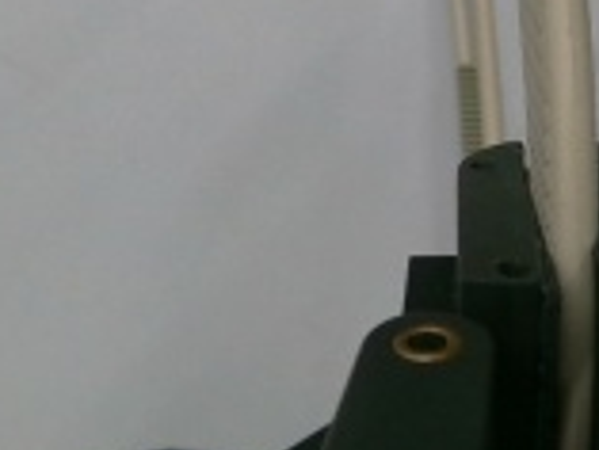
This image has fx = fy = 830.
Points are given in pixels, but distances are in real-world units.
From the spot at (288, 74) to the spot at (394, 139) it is 4.4 centimeters.
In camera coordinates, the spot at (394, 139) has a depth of 22.8 centimeters.
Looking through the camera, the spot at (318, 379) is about 20.1 centimeters away.
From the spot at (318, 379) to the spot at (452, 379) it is 13.6 centimeters.
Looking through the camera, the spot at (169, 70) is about 26.8 centimeters away.
